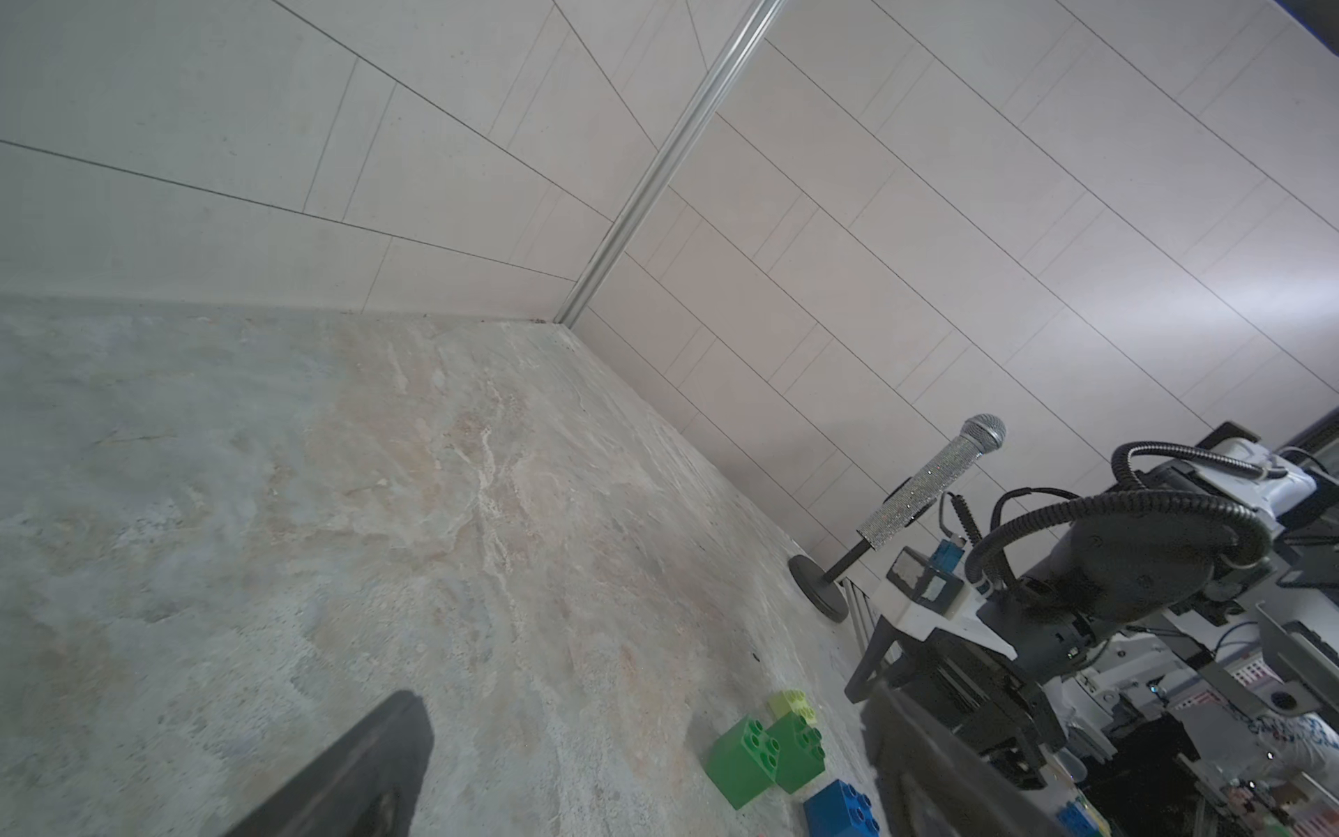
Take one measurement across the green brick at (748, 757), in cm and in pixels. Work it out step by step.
True span ≈ 4.8 cm
Edge pixels: (715, 784), (772, 739)
Span in the image = √((772 - 715)² + (784 - 739)²) = 73 px
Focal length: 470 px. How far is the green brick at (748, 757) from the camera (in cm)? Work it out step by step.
Distance = focal length · true span / span in the image = 470 · 4.8 / 73 = 30.9 cm
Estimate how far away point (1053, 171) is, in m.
0.680
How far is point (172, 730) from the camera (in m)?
0.181
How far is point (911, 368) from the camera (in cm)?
78.3
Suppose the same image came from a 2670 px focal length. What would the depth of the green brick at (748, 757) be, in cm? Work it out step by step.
Distance = focal length · true span / span in the image = 2670 · 4.8 / 73 = 175.6 cm
